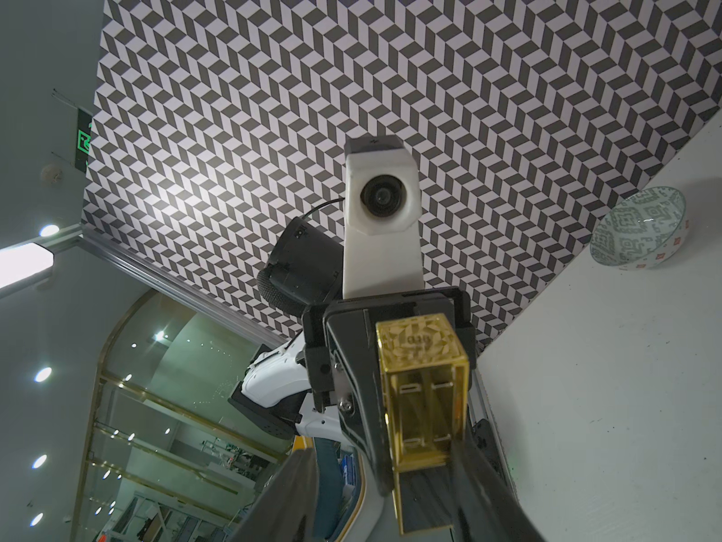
> Is the green-patterned bowl at (639,227) nearer than 20cm to the camera or not? True or false?
false
> How distant is the point at (647,503) from the green-patterned bowl at (639,227)?
32.2cm
> which one is more distant the point at (666,446) or the point at (568,113)
the point at (568,113)
> How much distance separates the camera from the point at (638,462)?
31.5cm
> is the point at (647,503) nearer to camera compared to the point at (302,487)
True or false?
false
